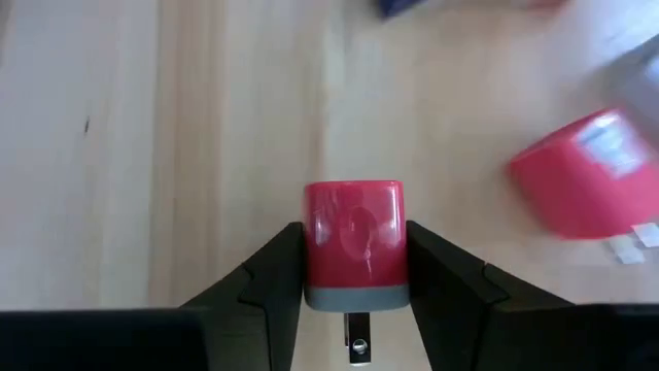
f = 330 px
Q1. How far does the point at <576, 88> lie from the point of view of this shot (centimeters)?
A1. 15.8 centimeters

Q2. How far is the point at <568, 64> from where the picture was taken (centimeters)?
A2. 16.0 centimeters

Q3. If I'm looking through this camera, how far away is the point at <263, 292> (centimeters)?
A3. 6.4 centimeters

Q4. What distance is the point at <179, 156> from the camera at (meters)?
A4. 0.138 meters

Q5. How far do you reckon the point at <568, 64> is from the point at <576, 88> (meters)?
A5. 0.012 meters

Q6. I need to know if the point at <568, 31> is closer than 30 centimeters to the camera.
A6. Yes

